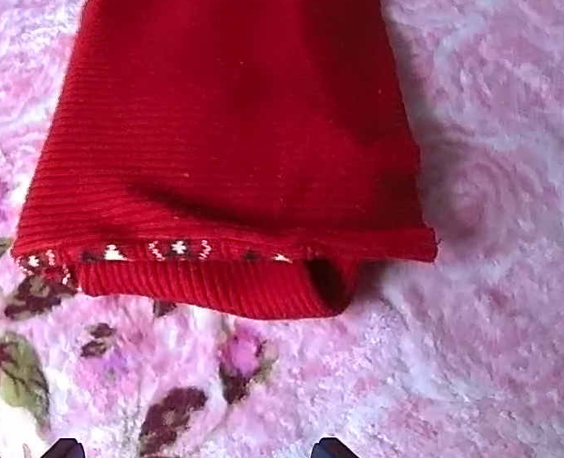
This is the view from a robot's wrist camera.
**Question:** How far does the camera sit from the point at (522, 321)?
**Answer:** It's 393 millimetres away.

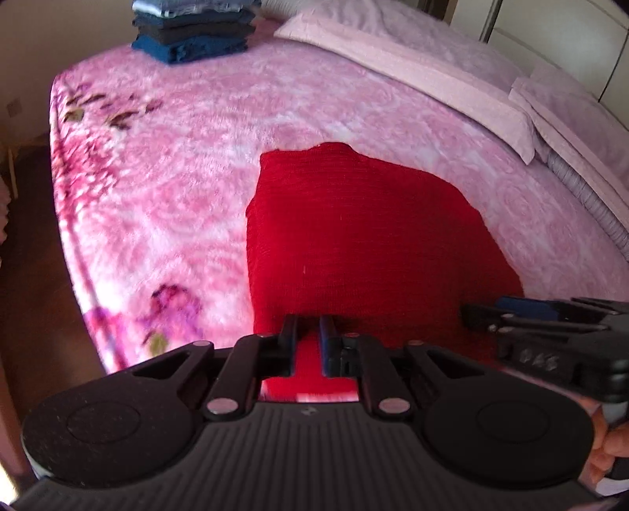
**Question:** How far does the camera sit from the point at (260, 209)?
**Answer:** It's 221 millimetres away.

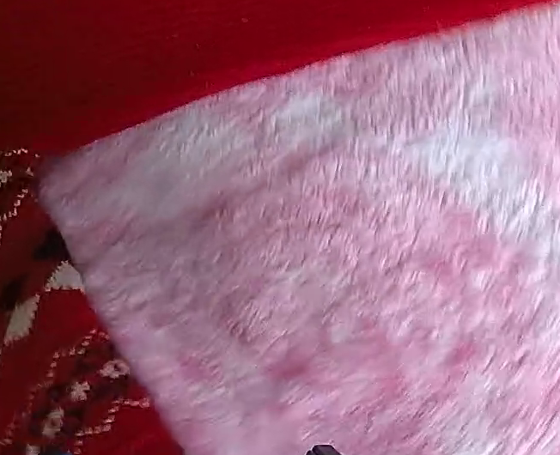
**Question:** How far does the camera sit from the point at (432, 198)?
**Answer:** It's 213 millimetres away.

